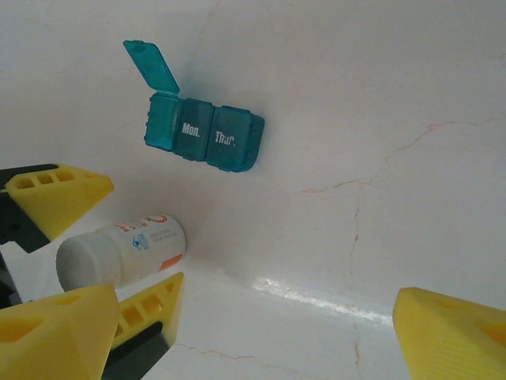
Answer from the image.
**Which way does the white plastic bottle at (115, 255) need to move, left or right, to be horizontally centred in the photo?**
right

**which direction does the white cap at (88, 260) have to move sideways to be centered in the pic?**
right

**Is the width of the white plastic bottle at (115, 255) larger than 89 millimetres?**
no

